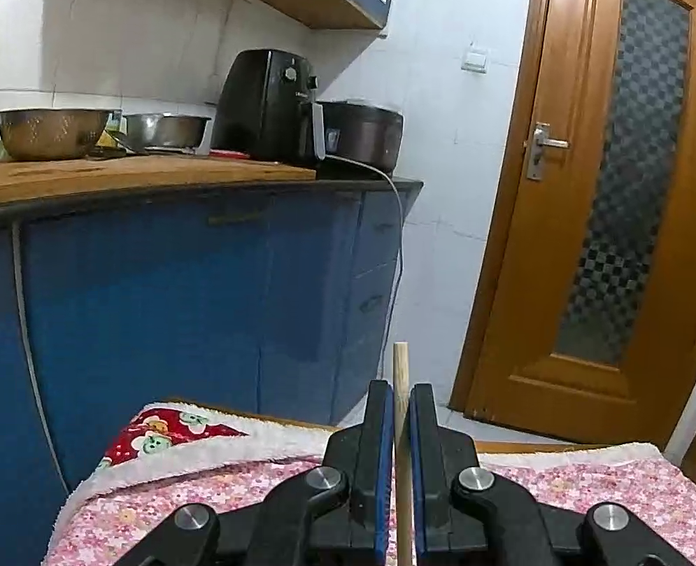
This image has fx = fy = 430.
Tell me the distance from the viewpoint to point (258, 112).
Around 37.7 in.
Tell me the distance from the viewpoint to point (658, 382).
Around 45.8 in.
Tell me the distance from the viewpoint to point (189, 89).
Around 42.1 in.
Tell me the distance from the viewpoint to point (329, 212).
Around 37.2 in.
